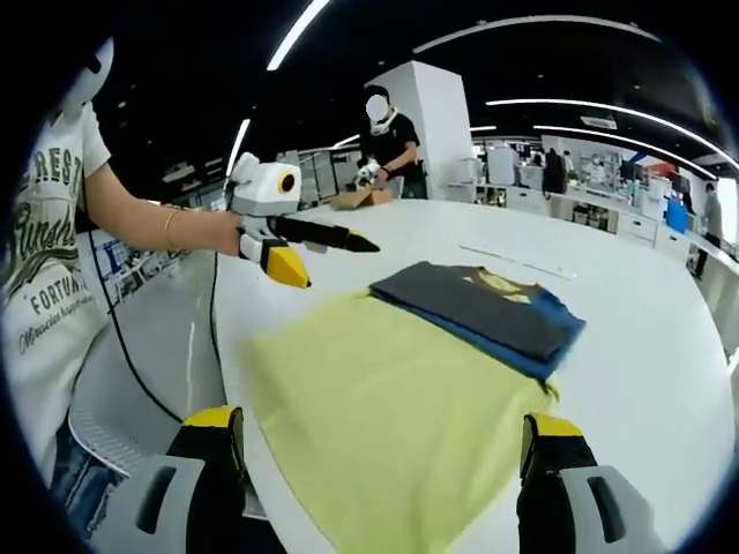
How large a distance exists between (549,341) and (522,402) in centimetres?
9.9

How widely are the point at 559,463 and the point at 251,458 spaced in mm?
238

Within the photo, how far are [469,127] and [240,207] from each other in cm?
356.0

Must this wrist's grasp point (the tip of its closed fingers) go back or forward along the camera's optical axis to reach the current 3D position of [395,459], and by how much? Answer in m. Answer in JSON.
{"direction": "forward", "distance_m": 0.040}

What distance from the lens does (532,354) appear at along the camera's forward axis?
23.1 cm

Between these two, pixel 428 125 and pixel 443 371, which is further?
pixel 428 125

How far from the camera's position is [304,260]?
64.0 cm

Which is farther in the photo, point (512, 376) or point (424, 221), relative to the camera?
point (424, 221)

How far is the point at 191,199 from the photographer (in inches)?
154.70

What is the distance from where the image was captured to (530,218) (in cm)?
79.4

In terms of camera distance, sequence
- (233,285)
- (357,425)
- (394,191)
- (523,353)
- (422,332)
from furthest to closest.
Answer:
(394,191)
(233,285)
(422,332)
(523,353)
(357,425)

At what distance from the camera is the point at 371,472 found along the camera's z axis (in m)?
0.159

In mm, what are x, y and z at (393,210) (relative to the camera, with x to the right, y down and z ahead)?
(66, -437, 1138)

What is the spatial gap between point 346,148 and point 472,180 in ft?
12.740

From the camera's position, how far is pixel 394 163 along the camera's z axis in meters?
1.397

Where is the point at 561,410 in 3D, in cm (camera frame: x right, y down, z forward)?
(17.3, 10.5, 16.7)

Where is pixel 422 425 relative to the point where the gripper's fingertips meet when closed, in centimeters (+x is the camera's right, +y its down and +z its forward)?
(2.6, 5.5, 6.5)

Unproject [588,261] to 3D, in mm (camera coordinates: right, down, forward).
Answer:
(500, -93, 423)

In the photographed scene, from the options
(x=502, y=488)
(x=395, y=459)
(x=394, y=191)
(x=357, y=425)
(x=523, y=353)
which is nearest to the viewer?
(x=502, y=488)

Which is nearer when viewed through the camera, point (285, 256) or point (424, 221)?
point (285, 256)

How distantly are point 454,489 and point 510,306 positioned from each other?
10.44 inches

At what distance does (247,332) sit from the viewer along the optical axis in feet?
1.184

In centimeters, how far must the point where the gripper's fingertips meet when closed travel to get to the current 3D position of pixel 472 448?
9.9

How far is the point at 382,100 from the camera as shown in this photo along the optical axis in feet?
4.053

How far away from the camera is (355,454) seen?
6.91 inches

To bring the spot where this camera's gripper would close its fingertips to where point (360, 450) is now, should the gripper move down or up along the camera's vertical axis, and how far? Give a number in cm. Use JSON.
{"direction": "down", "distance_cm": 7.2}

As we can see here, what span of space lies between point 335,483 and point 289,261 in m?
0.184
